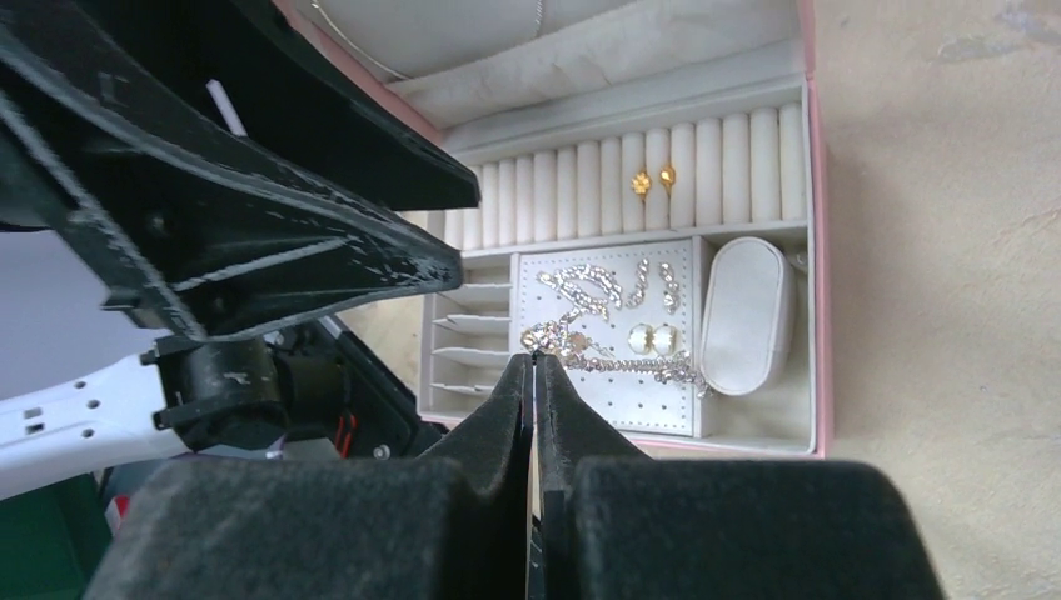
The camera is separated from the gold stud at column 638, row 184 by 29.1 cm.
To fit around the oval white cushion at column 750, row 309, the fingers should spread 3.7 cm.
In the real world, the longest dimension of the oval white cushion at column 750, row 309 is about 7.1 cm.
